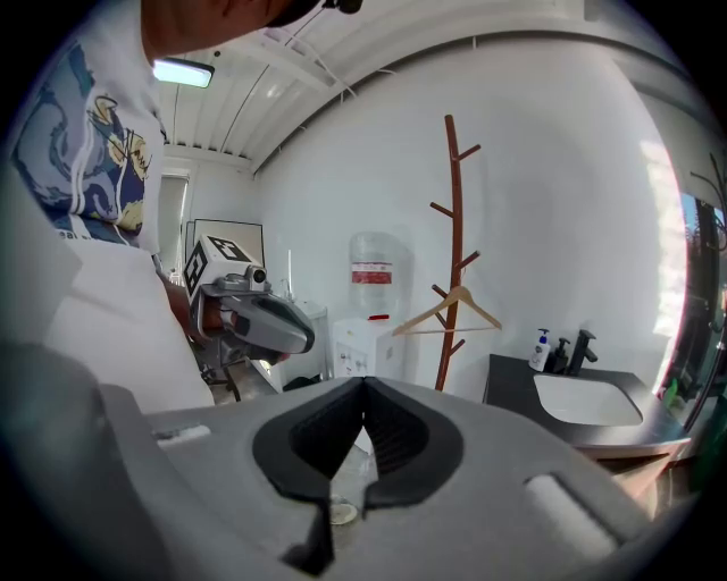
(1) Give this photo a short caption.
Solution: Gripper's view of a white-walled room
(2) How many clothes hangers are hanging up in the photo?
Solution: There is one clothes hanger.
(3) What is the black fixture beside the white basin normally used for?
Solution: It is a tap, used for running water into the sink.
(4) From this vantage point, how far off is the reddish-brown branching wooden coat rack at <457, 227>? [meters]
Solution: about 0.50 m
